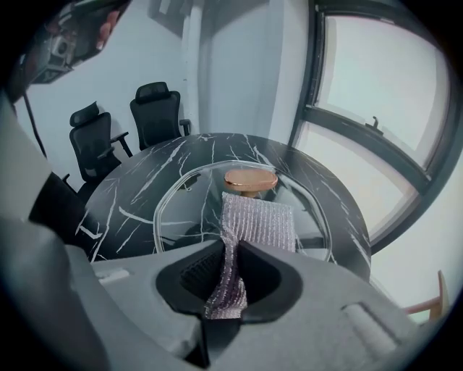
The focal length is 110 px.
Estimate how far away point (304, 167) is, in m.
0.325
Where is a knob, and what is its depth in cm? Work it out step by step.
Position in the image: (249, 179)
Endpoints: (225, 182), (276, 182)
Size in the image = 276 − 225 = 51 px
Real size ≈ 6.8 cm
Distance = focal length × real size ÷ size in the image = 110 × 6.8 ÷ 51 = 14.7 cm
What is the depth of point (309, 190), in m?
0.236
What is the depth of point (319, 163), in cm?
36.7
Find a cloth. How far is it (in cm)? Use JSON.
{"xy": [257, 221], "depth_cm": 11.6}
